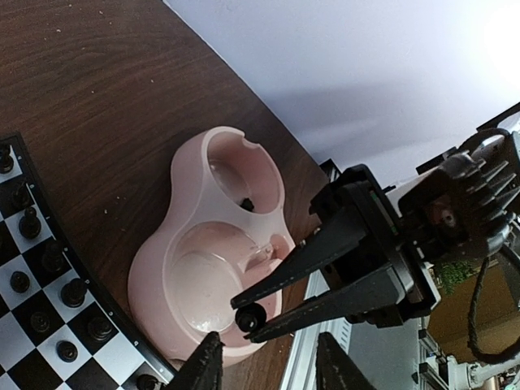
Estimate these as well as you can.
sideways and up-down gripper shift to the black pawn at pixel (29,225) (centimeters)	18.2 left / 0.8 up
the black chessman at pixel (73,294) lateral displacement from the jaws (centimeters)	14.5 left
the smooth pink two-bowl dish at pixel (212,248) from gripper fingertips (centimeters)	20.5
